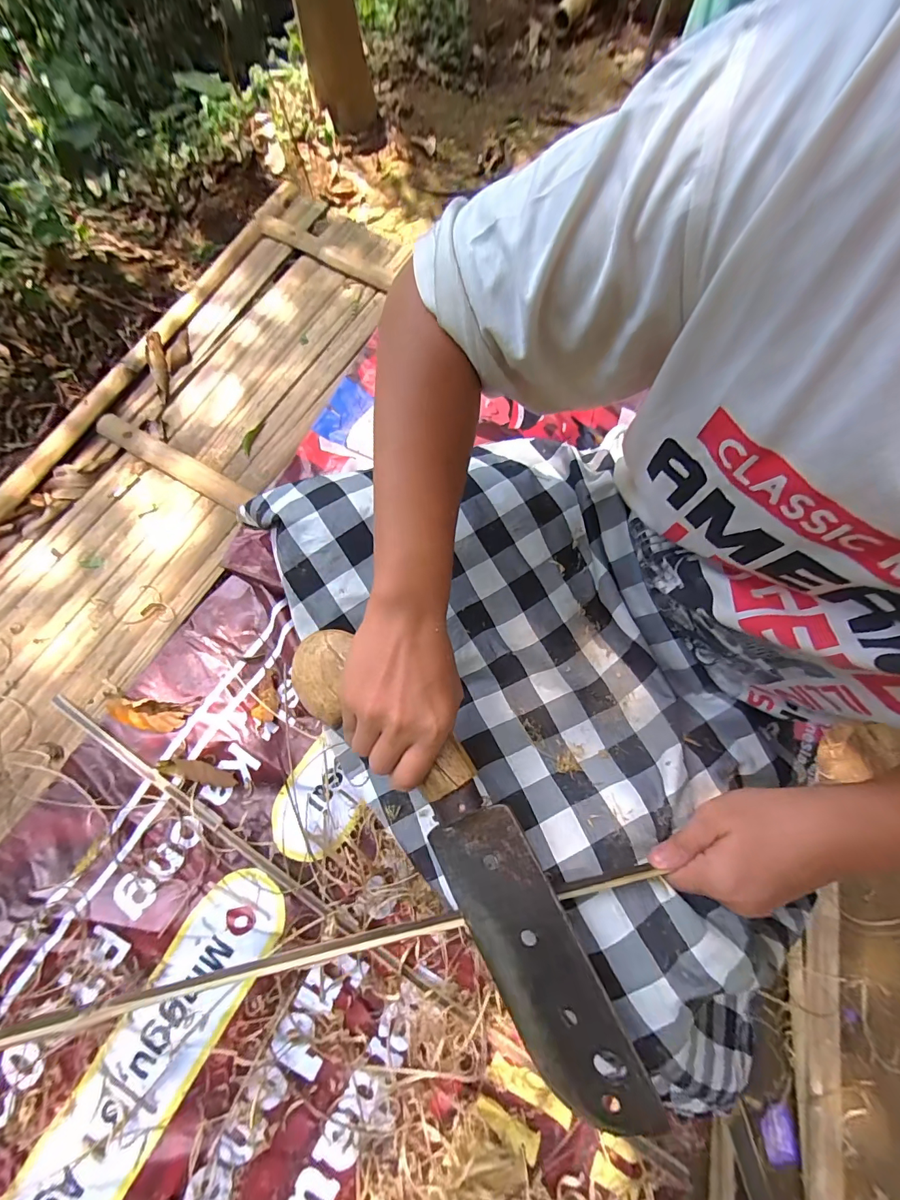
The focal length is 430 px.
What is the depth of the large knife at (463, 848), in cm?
29.9
